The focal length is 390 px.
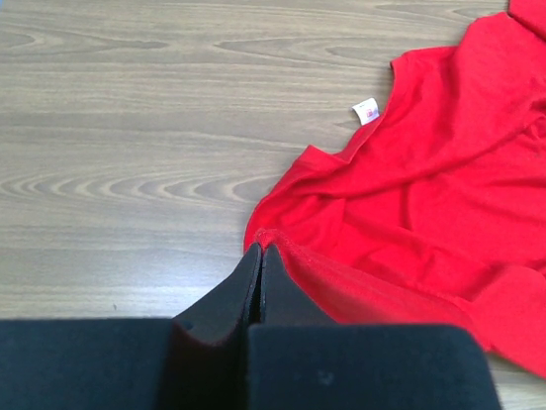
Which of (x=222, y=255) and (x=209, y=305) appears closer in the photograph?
(x=209, y=305)

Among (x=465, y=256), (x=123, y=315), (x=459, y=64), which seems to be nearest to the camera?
(x=123, y=315)

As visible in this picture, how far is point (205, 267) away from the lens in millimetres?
343

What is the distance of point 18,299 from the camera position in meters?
0.32

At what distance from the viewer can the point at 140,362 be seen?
3.2 centimetres

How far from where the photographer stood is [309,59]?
421mm

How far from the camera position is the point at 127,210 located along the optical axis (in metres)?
0.35

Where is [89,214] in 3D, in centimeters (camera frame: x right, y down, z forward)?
(-16.5, 0.8, 34.9)

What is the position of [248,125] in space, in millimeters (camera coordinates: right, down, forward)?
(-24, -80, 390)

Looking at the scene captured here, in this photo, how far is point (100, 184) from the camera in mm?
358

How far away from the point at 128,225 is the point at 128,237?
11 mm

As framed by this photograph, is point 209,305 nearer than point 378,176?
Yes

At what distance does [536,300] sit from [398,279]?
126 millimetres

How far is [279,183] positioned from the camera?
13.95 inches

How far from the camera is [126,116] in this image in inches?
15.05

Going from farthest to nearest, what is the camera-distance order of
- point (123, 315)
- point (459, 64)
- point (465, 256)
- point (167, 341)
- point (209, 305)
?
point (459, 64) > point (465, 256) > point (123, 315) > point (209, 305) > point (167, 341)

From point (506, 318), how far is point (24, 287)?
420 mm

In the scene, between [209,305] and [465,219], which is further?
[465,219]

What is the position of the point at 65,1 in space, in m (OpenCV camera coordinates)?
(-0.225, -0.221, 0.420)

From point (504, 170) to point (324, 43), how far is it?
23.5 centimetres

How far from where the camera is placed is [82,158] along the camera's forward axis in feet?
1.20

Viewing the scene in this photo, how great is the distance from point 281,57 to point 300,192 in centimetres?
16.2

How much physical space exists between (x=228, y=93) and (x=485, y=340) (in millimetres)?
333
